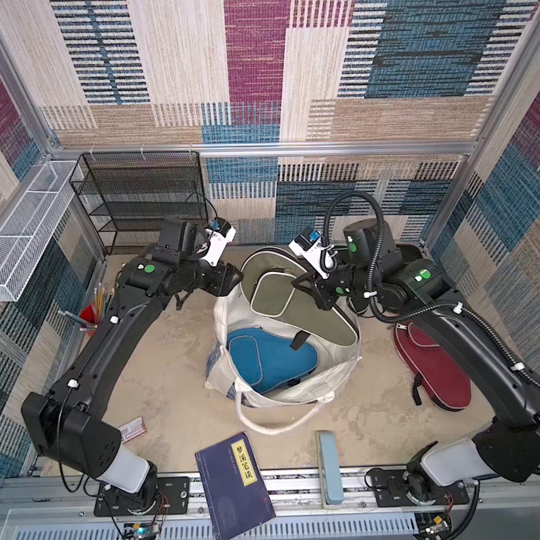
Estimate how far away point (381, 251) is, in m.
0.50
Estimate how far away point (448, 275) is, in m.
1.15
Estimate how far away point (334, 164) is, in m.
1.03
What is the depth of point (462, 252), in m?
1.07
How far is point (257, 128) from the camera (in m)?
0.93
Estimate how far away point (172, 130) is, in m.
0.93
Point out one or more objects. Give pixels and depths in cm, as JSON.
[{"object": "black wire mesh shelf", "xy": [120, 186], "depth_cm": 107.5}]
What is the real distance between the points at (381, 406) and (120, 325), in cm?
70.1
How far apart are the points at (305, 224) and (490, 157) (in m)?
0.55
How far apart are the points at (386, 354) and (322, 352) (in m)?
0.18
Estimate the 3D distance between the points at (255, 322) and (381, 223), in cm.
54.7
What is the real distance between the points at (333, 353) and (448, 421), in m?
0.32
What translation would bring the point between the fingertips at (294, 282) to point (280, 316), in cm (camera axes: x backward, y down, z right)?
-6.7, 7.6, -2.2
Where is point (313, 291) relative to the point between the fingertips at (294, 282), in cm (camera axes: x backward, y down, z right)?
10.3, 1.4, 2.2
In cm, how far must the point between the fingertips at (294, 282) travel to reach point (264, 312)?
11.0
